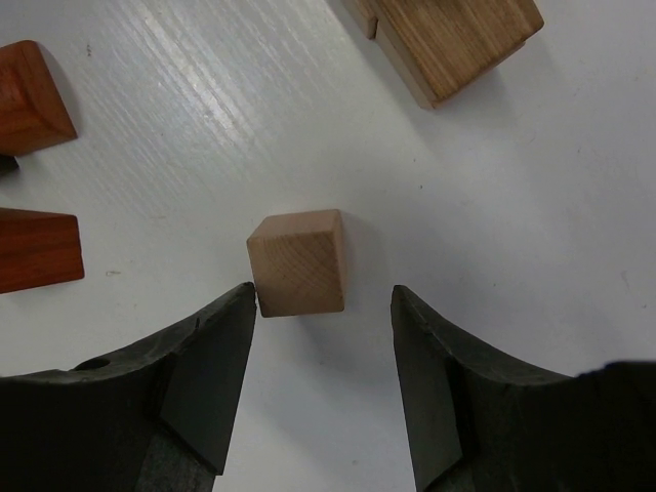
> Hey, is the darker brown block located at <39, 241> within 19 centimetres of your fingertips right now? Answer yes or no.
yes
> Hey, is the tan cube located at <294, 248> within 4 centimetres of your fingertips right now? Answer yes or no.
yes
